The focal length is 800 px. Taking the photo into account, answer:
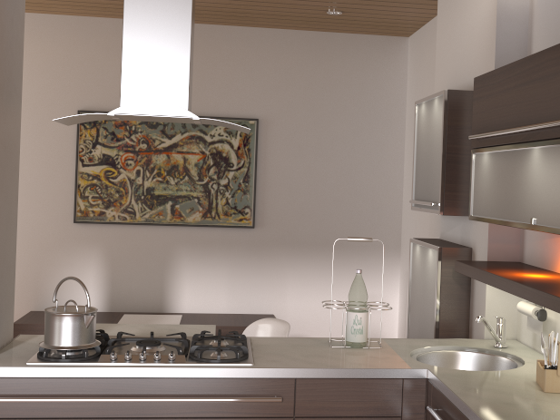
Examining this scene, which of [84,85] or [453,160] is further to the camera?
[84,85]

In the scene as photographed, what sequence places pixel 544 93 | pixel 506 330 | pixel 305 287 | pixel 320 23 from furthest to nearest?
pixel 305 287 > pixel 320 23 > pixel 506 330 > pixel 544 93

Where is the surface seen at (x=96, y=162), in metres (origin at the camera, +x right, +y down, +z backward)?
(-1.30, -0.34, -5.83)

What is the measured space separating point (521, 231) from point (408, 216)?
223 cm

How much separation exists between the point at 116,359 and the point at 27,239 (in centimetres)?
312

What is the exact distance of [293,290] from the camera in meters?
5.97

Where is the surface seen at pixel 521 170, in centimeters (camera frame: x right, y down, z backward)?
(84, -14, -275)

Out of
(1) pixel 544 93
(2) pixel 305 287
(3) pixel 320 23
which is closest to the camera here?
(1) pixel 544 93

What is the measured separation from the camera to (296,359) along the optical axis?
10.1 feet

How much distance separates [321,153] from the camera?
5.95m

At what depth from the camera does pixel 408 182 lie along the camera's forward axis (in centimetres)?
582

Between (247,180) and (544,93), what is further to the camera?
(247,180)

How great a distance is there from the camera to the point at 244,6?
520 centimetres

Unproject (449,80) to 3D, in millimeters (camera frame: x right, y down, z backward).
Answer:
(914, -699, -4265)

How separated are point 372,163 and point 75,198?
2153 millimetres

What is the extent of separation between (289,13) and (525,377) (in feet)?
10.5

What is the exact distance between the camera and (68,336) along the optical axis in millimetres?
2962

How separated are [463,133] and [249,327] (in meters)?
1.57

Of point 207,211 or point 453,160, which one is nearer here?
point 453,160

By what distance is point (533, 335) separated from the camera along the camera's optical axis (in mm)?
3395

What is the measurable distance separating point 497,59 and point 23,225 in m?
3.68

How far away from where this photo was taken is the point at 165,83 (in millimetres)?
3024

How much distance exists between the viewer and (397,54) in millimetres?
5957
